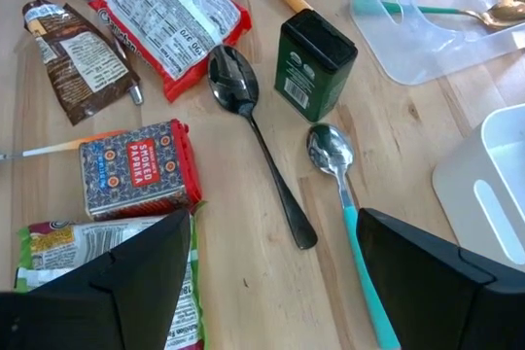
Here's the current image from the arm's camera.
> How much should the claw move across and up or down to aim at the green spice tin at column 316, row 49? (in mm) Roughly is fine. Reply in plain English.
Move 37 mm right and 60 mm up to align with the green spice tin at column 316, row 49.
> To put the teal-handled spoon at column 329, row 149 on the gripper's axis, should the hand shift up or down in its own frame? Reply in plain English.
In the end effector's frame, pointing straight at the teal-handled spoon at column 329, row 149 requires the gripper to move down.
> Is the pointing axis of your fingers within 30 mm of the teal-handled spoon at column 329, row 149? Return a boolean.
False
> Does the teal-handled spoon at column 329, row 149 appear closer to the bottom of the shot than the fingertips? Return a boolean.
False.
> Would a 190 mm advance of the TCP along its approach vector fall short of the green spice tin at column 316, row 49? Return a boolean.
False
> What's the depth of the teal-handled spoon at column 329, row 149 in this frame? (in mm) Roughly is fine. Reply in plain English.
The camera is 284 mm from the teal-handled spoon at column 329, row 149.
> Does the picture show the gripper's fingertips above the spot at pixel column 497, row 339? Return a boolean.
True.
